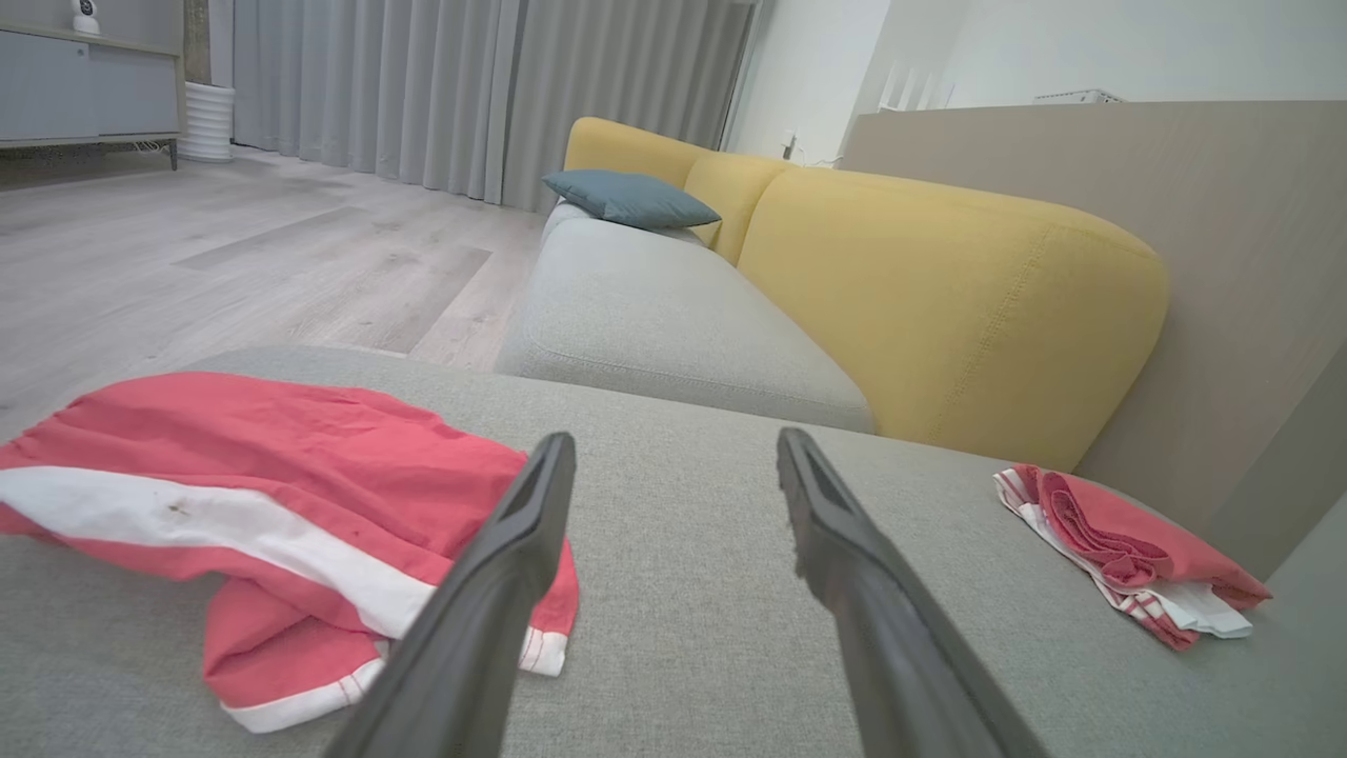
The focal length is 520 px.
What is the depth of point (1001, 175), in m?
1.10
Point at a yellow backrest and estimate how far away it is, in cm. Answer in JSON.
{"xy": [980, 298], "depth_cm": 69.0}
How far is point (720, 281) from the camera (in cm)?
117.8
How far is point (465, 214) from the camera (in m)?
2.94
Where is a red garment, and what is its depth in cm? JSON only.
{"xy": [1143, 551], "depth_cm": 37.6}
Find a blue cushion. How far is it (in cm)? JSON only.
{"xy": [638, 201], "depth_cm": 168.0}
